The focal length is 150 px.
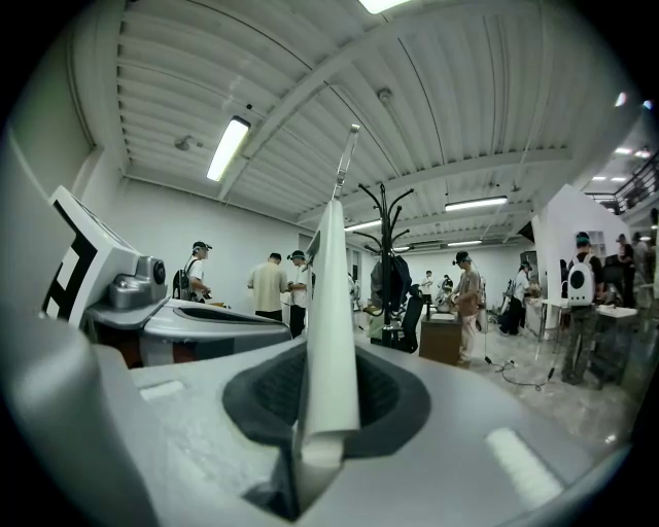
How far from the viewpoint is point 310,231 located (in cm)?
455.3

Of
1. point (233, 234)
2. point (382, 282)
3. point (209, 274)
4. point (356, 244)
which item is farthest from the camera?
point (356, 244)

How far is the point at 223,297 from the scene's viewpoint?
9.173ft

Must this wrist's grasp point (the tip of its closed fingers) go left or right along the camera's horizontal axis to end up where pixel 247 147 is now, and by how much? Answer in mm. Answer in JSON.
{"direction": "left", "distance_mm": 981}

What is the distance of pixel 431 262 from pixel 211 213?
20.615 feet

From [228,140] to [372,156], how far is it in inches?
71.94

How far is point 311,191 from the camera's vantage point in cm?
291.5

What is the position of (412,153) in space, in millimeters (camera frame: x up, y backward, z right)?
(1527, -1764, 1151)

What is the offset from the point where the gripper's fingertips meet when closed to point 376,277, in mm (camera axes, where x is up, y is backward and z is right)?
(-28, -732, 263)

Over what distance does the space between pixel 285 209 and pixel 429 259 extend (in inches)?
187.48

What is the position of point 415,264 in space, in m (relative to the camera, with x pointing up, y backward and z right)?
(-0.041, -5.005, 2.964)

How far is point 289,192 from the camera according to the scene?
2.933m

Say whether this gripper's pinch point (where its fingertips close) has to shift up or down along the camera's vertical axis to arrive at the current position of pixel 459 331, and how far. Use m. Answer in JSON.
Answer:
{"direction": "down", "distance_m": 0.718}

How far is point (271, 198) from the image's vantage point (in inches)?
121.84

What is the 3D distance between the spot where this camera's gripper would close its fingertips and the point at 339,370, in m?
0.046

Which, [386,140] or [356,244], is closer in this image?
[386,140]

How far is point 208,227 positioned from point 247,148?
6.399 feet

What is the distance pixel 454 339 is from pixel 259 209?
13.400 feet

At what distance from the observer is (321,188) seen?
2.810m

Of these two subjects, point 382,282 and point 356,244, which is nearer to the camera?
point 382,282

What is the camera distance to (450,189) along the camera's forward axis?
2401 mm

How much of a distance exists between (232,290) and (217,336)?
3522mm

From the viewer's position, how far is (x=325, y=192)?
9.652 feet

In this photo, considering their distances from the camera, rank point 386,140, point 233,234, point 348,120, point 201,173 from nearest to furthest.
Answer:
point 348,120, point 386,140, point 201,173, point 233,234

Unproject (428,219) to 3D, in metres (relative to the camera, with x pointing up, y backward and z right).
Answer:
(1.133, -3.607, 2.591)

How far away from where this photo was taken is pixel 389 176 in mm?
2329

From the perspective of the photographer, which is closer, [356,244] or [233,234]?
[233,234]
